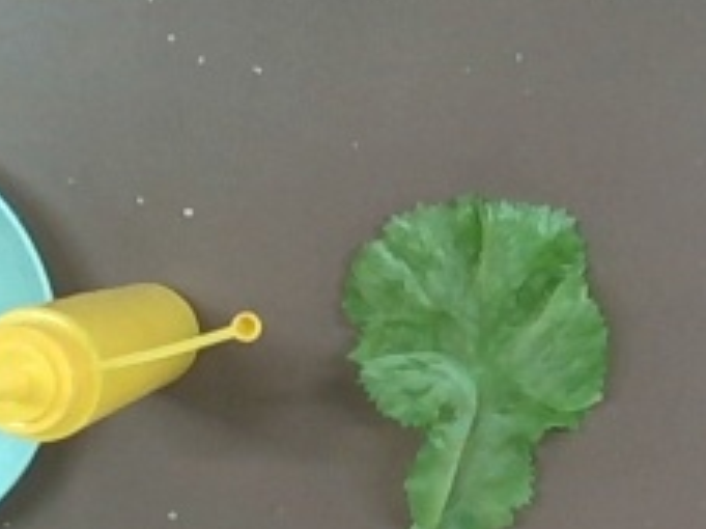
Measuring each object's horizontal distance from the right edge of the image, which is closer, the yellow squeeze bottle located at (63, 362) or the green lettuce leaf?
the green lettuce leaf
Sweeping across the picture rightward, which of the green lettuce leaf or the yellow squeeze bottle located at (63, 362) gets touched last?
the green lettuce leaf
